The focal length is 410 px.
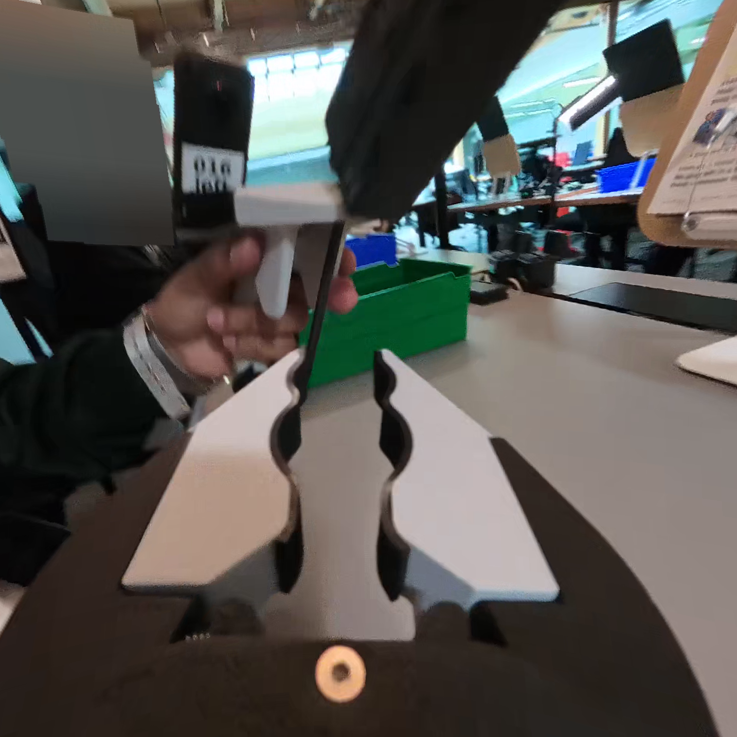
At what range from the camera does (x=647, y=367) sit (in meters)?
0.448

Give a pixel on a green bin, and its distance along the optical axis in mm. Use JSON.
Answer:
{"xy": [399, 316], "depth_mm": 546}

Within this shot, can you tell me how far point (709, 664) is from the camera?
18.9 centimetres

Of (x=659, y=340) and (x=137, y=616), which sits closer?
(x=137, y=616)

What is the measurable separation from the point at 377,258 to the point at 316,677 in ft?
3.496

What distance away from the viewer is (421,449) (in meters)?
0.090

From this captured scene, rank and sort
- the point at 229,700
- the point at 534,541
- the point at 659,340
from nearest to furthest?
the point at 229,700 → the point at 534,541 → the point at 659,340

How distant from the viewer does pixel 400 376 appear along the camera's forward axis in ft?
0.382

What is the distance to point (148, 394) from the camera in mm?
307

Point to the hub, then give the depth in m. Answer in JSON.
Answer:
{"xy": [415, 70], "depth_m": 0.111}

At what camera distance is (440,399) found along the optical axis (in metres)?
0.107

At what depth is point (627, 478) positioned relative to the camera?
303 mm

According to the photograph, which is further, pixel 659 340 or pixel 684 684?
pixel 659 340

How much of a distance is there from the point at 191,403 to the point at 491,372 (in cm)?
33.9

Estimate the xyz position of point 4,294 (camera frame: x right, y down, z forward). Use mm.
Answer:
(-682, -137, 740)

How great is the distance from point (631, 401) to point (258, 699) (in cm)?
43.1

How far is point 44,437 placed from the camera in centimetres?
32.3

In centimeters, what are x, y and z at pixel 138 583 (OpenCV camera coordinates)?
(-3.5, 3.3, 6.0)
